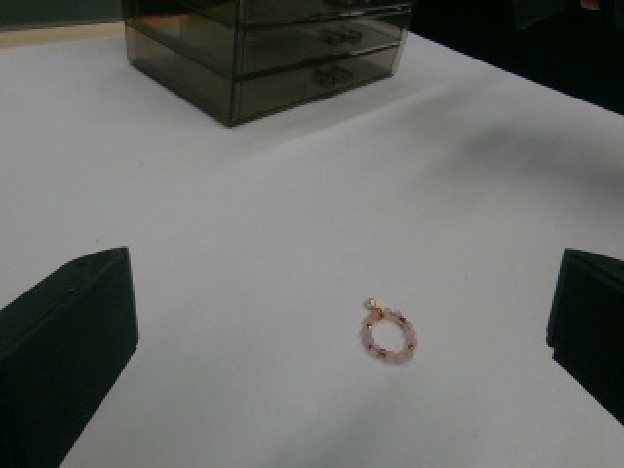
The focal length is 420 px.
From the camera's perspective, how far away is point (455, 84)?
47.7 centimetres

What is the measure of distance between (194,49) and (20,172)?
0.468 feet

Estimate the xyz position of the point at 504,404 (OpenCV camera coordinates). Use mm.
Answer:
(83, 74, 183)

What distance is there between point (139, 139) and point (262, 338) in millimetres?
172

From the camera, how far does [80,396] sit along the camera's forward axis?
6.7 centimetres

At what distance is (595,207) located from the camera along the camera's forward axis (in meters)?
0.33

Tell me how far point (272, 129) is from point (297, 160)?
43 mm

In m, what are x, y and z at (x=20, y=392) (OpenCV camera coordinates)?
(-0.038, 0.021, 0.054)

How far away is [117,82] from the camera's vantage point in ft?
1.08

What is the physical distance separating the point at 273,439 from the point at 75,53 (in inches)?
14.06

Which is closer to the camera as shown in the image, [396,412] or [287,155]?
[396,412]

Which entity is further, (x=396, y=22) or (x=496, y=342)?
(x=396, y=22)

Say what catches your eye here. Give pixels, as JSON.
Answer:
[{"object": "pink bead ring", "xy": [387, 332]}]

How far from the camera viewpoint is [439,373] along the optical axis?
0.19m

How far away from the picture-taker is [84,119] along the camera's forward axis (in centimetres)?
28.3

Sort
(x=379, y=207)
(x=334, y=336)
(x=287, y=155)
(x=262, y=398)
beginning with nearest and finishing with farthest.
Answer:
(x=262, y=398) → (x=334, y=336) → (x=379, y=207) → (x=287, y=155)

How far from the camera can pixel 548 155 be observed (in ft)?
1.26

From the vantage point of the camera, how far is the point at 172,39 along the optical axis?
0.31 metres
